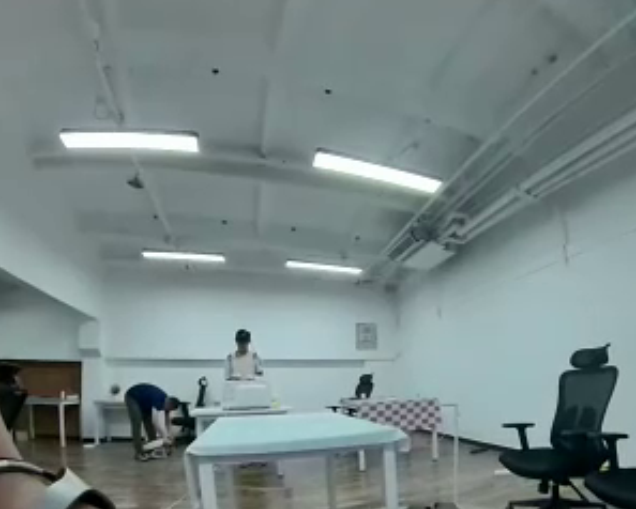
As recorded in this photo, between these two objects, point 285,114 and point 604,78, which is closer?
point 604,78

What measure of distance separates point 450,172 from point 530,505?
3.857 metres

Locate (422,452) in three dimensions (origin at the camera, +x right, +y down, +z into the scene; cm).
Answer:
(118.6, 243.5, 335.8)

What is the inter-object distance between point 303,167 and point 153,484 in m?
3.780

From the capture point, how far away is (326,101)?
3371 millimetres

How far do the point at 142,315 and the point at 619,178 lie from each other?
6.992 m

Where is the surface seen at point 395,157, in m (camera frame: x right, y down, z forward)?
(0.861, -1.188, 3.909)

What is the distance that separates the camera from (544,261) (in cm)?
290.6

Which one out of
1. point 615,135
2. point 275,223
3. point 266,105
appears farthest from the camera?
point 275,223

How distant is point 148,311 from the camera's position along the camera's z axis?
228.66 inches

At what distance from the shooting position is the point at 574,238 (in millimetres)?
2565

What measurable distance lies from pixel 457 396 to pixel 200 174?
4.454 m

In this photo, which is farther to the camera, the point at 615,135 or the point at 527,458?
the point at 615,135

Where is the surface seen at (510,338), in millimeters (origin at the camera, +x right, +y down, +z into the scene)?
(2186, 907, 3186)

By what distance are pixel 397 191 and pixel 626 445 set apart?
391.6 centimetres

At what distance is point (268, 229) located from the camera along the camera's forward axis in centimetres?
557.6

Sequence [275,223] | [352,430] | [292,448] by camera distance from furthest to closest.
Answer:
[275,223]
[352,430]
[292,448]

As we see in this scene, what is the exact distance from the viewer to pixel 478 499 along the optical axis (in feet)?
5.567

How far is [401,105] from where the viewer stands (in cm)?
329.2

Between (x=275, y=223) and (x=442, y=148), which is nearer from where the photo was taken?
(x=442, y=148)

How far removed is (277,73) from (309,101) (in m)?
0.436

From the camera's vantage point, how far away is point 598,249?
2262 millimetres

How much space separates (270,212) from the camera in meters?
5.126
